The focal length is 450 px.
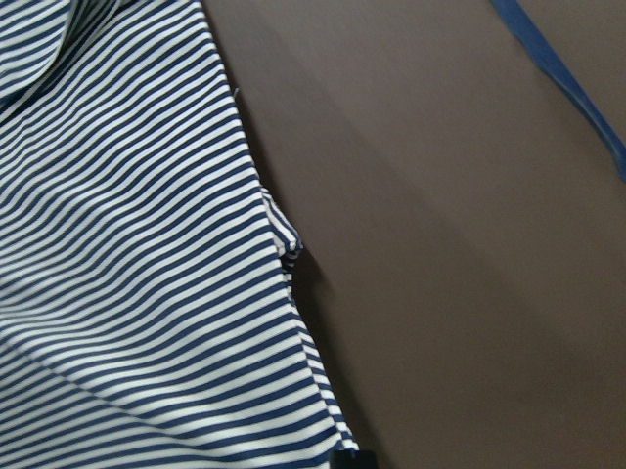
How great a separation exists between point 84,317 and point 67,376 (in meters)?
0.035

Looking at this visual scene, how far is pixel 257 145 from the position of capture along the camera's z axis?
0.240 m

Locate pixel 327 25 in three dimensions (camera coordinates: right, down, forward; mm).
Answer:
(7, -104, 227)

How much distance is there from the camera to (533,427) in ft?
0.737

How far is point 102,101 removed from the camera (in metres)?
0.263

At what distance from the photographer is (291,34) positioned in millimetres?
231

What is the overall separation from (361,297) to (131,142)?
0.155 metres

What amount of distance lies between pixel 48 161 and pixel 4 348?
115 mm

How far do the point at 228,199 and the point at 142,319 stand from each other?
0.083 m

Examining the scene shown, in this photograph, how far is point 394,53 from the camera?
0.731 feet

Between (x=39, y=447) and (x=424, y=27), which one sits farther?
(x=39, y=447)

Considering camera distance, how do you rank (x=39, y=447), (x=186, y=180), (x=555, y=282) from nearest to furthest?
1. (x=555, y=282)
2. (x=186, y=180)
3. (x=39, y=447)

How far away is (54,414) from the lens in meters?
0.264

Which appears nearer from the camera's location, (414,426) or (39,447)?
(414,426)

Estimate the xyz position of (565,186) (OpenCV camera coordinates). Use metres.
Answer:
(0.119, -0.022, 0.213)

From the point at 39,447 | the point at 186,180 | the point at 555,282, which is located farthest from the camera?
the point at 39,447

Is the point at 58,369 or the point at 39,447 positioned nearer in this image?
the point at 58,369

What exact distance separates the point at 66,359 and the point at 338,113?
0.199 metres

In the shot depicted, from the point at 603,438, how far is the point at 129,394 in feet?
0.779

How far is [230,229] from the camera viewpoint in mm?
228

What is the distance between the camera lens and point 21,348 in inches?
10.15

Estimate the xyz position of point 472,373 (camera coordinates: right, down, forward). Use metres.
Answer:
(0.080, 0.071, 0.228)

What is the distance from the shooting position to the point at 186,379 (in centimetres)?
23.1
